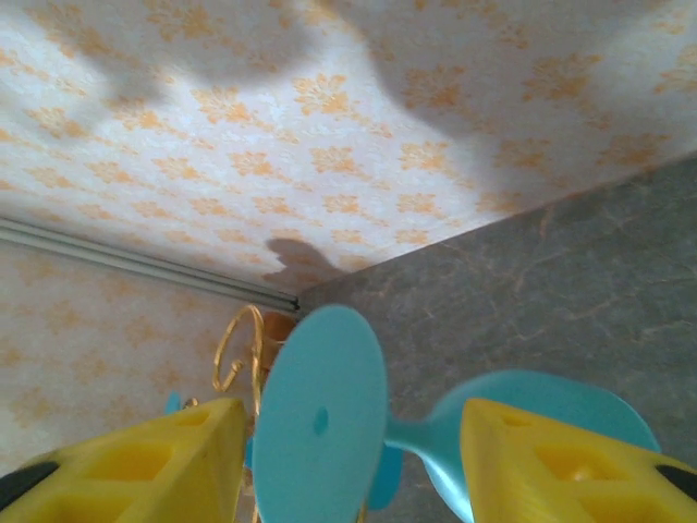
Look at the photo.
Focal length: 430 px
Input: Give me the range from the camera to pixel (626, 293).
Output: around 39.0 cm
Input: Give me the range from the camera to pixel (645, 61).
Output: around 30.1 cm
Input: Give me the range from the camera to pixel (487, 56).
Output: around 31.0 cm
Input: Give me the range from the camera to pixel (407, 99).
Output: around 35.9 cm
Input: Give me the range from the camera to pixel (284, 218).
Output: around 59.6 cm
